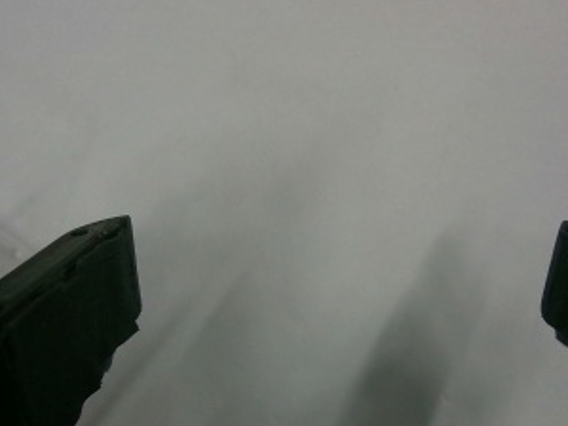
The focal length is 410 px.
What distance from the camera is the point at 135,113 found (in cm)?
15.3

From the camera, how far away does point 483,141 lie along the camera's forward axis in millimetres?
156

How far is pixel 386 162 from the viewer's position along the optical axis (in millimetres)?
149

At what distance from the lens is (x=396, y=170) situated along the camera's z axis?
148 millimetres

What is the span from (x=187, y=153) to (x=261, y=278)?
0.172 feet

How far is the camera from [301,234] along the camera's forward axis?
135 millimetres

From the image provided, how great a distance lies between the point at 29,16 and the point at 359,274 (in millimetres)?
166

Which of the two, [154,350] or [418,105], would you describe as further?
[418,105]

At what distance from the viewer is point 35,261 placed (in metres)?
0.072

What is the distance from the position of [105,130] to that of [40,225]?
39mm

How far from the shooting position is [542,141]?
0.516ft

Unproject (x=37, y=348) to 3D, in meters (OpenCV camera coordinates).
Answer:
(-0.037, 0.020, 0.062)

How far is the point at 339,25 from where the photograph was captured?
0.179 metres

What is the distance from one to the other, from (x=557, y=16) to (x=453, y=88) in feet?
0.254

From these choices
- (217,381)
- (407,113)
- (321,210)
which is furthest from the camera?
(407,113)

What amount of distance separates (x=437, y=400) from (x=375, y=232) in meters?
0.054

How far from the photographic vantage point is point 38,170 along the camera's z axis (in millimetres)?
141

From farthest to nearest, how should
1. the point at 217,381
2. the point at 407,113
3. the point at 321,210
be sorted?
the point at 407,113 → the point at 321,210 → the point at 217,381

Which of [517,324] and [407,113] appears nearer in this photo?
[517,324]

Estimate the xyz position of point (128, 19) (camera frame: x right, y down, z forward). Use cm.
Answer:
(-6.4, -8.0, 17.3)

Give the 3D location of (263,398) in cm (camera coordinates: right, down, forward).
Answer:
(-0.6, 5.1, 11.4)

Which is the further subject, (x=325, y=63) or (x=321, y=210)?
(x=325, y=63)
